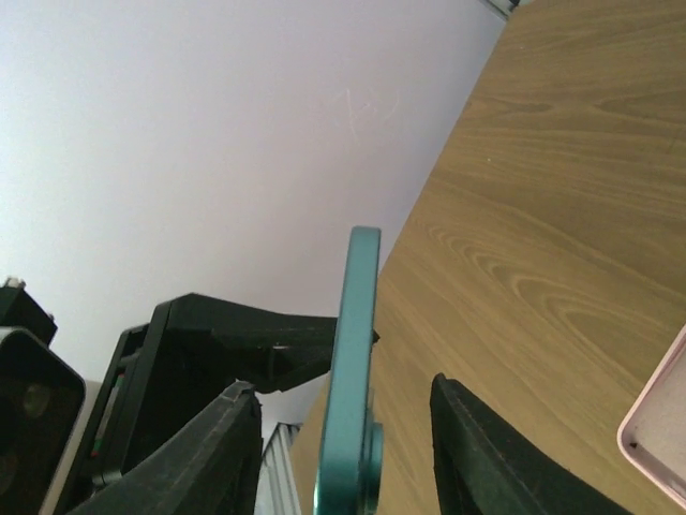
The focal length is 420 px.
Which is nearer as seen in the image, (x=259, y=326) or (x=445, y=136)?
(x=259, y=326)

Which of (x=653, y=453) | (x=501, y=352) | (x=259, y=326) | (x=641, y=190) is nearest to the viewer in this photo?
(x=259, y=326)

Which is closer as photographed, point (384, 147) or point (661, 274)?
point (661, 274)

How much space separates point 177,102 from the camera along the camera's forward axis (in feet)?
1.64

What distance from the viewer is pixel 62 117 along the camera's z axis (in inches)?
18.63

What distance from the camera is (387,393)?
1.569 feet

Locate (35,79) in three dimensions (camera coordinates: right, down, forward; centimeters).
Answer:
(-33.9, -19.6, 45.5)

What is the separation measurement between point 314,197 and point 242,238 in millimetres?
114

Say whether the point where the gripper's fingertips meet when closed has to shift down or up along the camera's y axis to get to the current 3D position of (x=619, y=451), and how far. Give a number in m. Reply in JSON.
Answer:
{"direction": "down", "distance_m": 0.083}

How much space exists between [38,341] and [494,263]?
1.200 feet

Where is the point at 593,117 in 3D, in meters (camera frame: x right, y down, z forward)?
(0.212, -0.121, 0.355)

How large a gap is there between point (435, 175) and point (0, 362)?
509mm

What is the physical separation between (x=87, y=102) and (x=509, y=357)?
20.47 inches

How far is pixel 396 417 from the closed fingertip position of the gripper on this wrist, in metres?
0.38

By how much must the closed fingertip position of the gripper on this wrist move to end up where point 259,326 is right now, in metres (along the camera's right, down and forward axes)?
(-0.033, -0.007, 0.063)

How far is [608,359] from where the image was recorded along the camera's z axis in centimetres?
27.5

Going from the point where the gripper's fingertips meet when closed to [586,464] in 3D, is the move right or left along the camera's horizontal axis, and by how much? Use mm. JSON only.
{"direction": "right", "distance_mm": 154}

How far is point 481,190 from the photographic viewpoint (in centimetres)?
45.4

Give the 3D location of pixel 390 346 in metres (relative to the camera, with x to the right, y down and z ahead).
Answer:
(0.055, 0.105, 0.506)

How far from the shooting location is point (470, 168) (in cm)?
48.7

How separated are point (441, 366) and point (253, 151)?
1.148 feet

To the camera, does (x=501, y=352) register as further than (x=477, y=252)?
No

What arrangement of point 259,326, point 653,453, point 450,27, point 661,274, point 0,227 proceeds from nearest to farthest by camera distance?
point 259,326, point 653,453, point 661,274, point 0,227, point 450,27

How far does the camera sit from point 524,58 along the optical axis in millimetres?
465

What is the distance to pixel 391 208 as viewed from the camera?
61.9 cm

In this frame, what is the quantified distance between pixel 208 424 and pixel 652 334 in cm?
28.4

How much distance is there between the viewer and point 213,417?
73 mm
